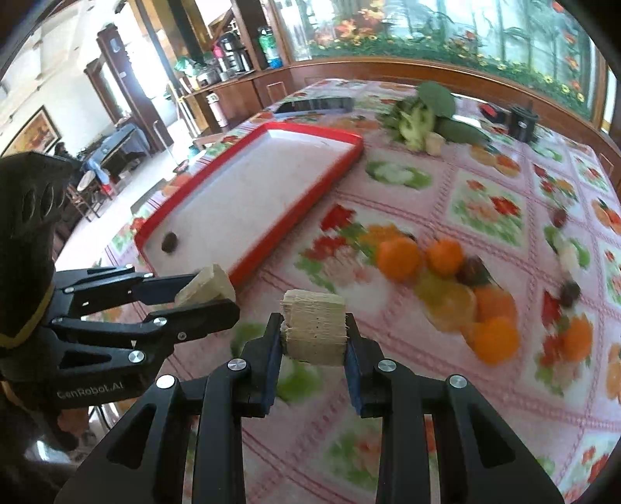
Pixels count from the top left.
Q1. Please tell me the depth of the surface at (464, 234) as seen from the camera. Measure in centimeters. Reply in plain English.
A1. Looking through the camera, the surface at (464, 234) is about 19.6 cm away.

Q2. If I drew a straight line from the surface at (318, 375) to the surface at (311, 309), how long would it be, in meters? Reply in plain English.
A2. The straight-line distance between the surface at (318, 375) and the surface at (311, 309) is 0.087 m.

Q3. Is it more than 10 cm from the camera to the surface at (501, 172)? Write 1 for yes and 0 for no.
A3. 1

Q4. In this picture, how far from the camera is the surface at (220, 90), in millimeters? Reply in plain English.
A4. The camera is separated from the surface at (220, 90) by 1263 mm.

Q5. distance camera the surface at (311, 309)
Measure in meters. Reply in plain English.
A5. The surface at (311, 309) is at a depth of 0.102 m.

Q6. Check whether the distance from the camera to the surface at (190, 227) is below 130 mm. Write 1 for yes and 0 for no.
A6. 0

